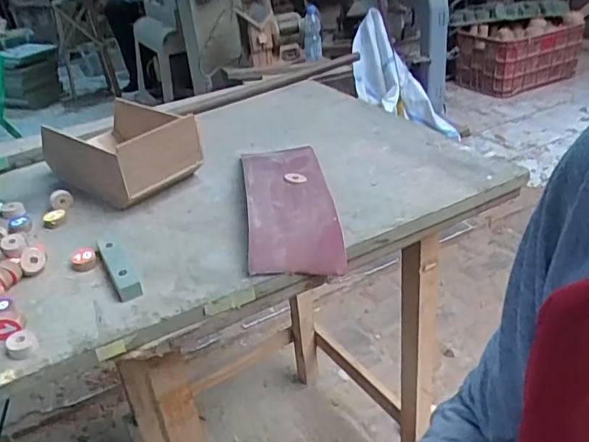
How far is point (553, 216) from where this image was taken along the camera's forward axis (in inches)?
10.71

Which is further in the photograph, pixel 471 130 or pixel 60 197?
pixel 471 130

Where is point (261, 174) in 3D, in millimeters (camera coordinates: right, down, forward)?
(-40, -56, 658)

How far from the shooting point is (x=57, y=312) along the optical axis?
514mm

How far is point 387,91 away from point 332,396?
1166 mm

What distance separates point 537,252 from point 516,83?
8.543 ft

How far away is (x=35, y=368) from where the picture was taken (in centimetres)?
45.3

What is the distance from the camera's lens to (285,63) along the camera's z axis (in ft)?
6.494

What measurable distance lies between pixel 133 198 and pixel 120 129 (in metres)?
0.235

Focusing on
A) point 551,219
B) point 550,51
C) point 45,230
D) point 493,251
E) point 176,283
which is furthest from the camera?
point 550,51

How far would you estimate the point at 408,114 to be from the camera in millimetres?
2082

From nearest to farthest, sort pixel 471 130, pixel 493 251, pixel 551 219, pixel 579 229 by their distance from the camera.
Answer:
pixel 579 229
pixel 551 219
pixel 493 251
pixel 471 130

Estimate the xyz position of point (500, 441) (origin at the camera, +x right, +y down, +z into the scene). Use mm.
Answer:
(137, 146, 363)

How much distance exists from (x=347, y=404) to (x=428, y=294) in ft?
2.022

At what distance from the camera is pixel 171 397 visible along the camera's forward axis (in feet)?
2.041

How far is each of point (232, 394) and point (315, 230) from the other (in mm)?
932

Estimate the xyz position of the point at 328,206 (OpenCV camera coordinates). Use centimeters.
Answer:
(3.8, -1.7, 60.8)

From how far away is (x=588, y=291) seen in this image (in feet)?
0.775

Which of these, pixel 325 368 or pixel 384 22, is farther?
pixel 384 22

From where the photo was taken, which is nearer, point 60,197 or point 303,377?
point 60,197

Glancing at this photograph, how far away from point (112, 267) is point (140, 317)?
7.7 cm

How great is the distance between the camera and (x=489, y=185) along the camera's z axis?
642 millimetres

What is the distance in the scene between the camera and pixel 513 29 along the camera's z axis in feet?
8.484
